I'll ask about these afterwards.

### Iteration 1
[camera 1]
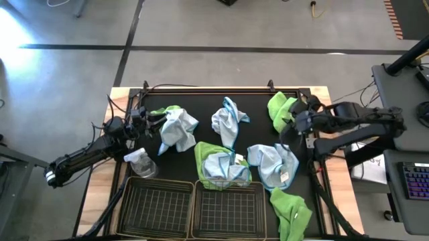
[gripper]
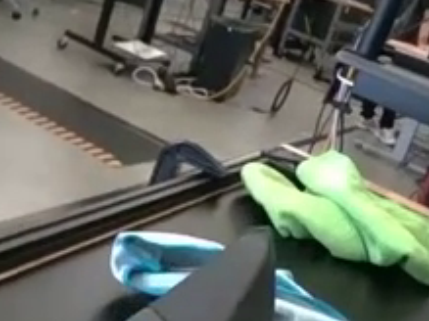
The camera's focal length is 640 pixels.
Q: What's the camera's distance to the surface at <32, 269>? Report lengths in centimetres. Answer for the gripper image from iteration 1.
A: 46.9 cm.
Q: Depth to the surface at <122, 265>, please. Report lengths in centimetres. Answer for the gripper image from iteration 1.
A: 45.4 cm.

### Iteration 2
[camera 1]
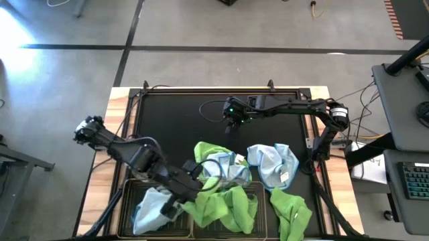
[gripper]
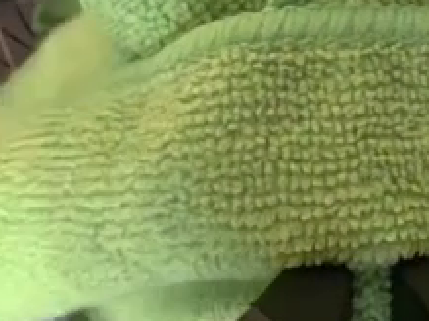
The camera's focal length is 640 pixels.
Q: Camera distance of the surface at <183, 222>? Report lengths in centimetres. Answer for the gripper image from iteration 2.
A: 9.2 cm.
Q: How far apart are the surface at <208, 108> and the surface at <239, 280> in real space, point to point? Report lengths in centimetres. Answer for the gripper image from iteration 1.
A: 428.6 cm.
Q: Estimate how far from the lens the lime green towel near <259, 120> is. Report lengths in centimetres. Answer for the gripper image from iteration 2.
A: 9.0 cm.
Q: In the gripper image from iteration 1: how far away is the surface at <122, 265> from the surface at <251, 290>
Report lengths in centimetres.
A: 38.1 cm.
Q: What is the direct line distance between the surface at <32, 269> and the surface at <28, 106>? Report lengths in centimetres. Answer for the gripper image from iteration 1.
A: 305.6 cm.
